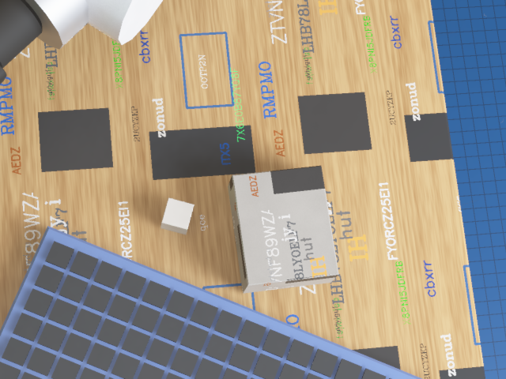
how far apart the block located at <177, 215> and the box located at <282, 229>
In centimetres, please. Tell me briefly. Somewhere around 7.9 cm.
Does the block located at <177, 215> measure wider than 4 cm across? no
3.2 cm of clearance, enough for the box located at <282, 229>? no
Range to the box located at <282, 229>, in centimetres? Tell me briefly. Roughly 89.3 cm from the viewpoint.
